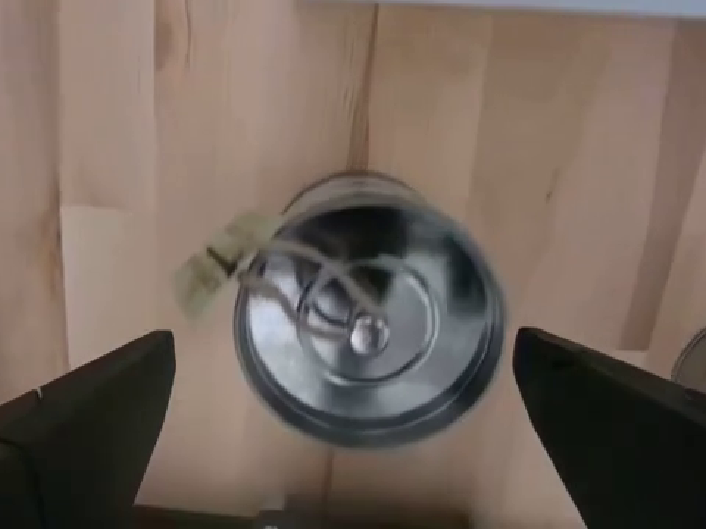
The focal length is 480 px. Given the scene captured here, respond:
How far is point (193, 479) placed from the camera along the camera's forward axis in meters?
0.25

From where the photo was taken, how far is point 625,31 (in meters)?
0.20

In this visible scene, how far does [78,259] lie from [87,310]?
26 millimetres

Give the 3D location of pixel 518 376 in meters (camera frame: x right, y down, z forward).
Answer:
(0.037, 0.025, 0.111)

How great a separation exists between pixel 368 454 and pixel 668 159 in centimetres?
19.2

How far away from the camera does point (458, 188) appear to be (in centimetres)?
21.5

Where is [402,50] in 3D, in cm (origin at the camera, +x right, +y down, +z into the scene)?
(2.0, -8.8, 20.0)

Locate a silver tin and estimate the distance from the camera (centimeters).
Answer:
[368,346], 13.2 centimeters

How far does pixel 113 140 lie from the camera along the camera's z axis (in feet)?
0.67

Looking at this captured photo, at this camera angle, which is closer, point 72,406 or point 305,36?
point 72,406

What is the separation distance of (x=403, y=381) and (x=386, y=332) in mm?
18

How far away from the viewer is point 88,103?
201 millimetres

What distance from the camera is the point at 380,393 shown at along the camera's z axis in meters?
0.14

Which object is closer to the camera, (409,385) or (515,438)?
(409,385)

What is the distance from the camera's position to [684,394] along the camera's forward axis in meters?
0.08

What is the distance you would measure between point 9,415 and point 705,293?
0.871 feet

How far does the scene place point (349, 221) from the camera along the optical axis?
0.12 meters

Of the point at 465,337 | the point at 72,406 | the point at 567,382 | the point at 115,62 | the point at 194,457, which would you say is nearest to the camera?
the point at 72,406
